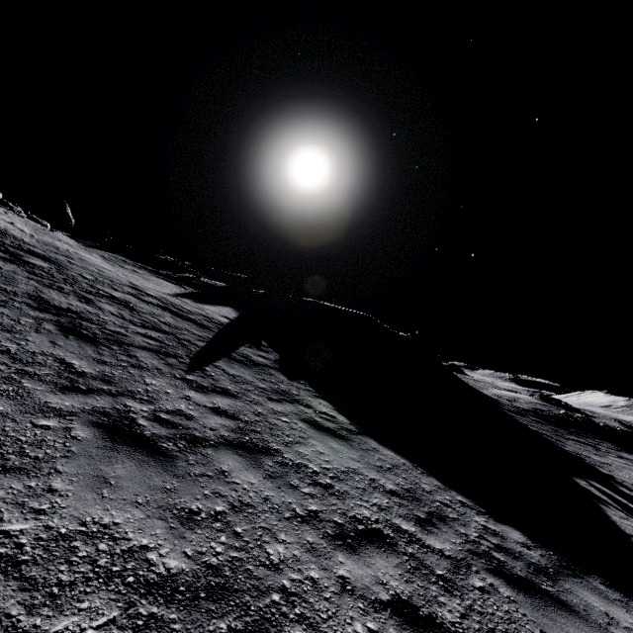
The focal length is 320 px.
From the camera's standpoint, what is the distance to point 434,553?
441 centimetres

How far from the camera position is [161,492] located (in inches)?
140

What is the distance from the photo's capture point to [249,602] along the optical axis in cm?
273

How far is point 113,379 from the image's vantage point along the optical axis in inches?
223

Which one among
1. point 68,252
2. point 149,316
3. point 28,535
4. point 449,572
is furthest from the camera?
point 68,252

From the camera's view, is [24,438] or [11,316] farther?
[11,316]

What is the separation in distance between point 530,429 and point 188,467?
2516cm

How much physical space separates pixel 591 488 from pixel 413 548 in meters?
12.2

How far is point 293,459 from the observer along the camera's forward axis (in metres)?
5.40

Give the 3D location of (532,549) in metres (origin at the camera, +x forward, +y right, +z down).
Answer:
(5.58, 3.81, 4.11)

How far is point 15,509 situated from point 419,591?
4.15 metres

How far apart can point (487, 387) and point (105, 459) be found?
52028 mm

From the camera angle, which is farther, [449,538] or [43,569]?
[449,538]

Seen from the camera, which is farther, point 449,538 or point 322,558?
point 449,538

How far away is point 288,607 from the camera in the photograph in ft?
9.27

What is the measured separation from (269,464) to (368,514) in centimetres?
165

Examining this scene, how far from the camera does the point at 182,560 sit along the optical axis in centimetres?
287

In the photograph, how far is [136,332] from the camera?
881 centimetres

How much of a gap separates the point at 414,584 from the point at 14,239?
2048 centimetres

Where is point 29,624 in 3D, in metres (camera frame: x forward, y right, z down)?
(2.04, -1.85, 1.99)

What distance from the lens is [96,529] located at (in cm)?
283

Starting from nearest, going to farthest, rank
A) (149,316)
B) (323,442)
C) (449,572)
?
(449,572)
(323,442)
(149,316)

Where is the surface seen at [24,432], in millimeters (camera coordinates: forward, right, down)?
(3617, -3340, 1328)
